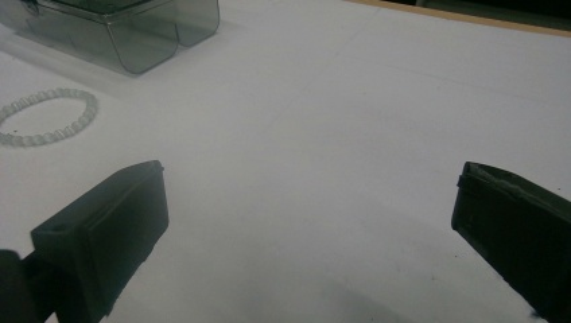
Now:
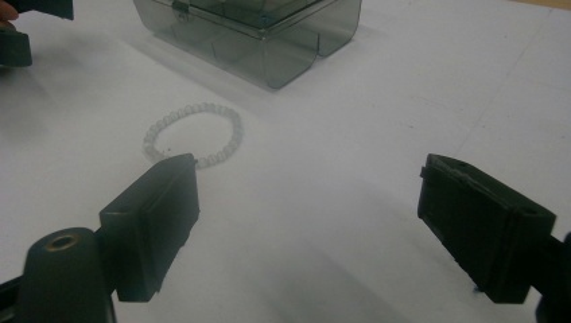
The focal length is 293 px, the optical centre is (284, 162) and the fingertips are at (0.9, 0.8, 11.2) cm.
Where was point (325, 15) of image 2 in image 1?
[178, 7]
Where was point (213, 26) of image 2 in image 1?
[62, 15]
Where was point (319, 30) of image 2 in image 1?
[176, 20]
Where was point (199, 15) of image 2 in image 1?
[47, 5]
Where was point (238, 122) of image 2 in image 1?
[92, 102]
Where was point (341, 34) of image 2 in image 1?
[202, 26]
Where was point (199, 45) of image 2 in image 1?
[58, 38]
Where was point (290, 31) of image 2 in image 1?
[140, 19]
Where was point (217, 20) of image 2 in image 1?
[63, 9]
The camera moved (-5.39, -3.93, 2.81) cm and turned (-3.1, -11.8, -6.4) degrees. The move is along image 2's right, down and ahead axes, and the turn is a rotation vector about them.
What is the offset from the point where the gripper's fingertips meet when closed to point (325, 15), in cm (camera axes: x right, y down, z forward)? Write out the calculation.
In image 1: (178, 7)
Lens distortion: small
With the camera's turn undone = (178, 7) rotated by (3.1, 11.8, 6.4) degrees = (258, -14)
Shift in x = 258 - 325 = -67 px
Pixels from centre = 258 - 284 = -26 px
Depth = (focal length · move right - pixels from centre · move ahead) / shift = (293 · (-5.39) - (-26) · 2.81) / (-67) = (-1579.27 - (-73.06)) / (-67) = -1506.21 / (-67) = 22.5 cm
Right of the camera = (x - centre x) · depth / focal length = (325 - 284) · 22.5 / 293 = 3.1 cm
Down from the camera = (y - centre y) · depth / focal length = (15 - 162) · 22.5 / 293 = -11.3 cm
From the fingertips = (right, down, depth) - fingertips = (3.1, -11.3, 22.5) - (0.9, 0.8, 11.2) = (2.2, -12.1, 11.3) cm
Between the fingers? no
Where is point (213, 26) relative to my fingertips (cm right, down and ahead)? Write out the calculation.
In image 1: (62, 15)
Lens distortion: small
With the camera's turn undone = (62, 15) rotated by (3.1, 11.8, 6.4) degrees = (157, -6)
Shift in x = 157 - 213 = -56 px
Pixels from centre = 157 - 284 = -127 px
Depth = (focal length · move right - pixels from centre · move ahead) / shift = (293 · (-5.39) - (-127) · 2.81) / (-56) = (-1579.27 - (-356.87)) / (-56) = -1222.4 / (-56) = 21.8 cm
Right of the camera = (x - centre x) · depth / focal length = (213 - 284) · 21.8 / 293 = -5.3 cm
Down from the camera = (y - centre y) · depth / focal length = (26 - 162) · 21.8 / 293 = -10.1 cm
From the fingertips = (right, down, depth) - fingertips = (-5.3, -10.1, 21.8) - (0.9, 0.8, 11.2) = (-6.2, -10.9, 10.6) cm
Between the fingers? no
